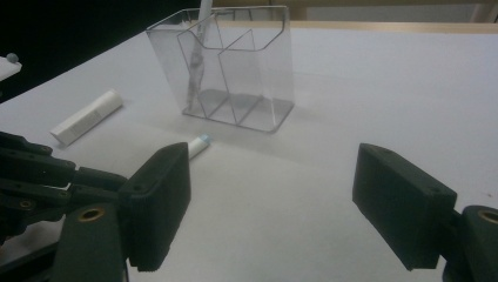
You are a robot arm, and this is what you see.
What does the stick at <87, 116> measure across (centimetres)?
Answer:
2 cm
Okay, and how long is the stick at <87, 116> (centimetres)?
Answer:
9 cm
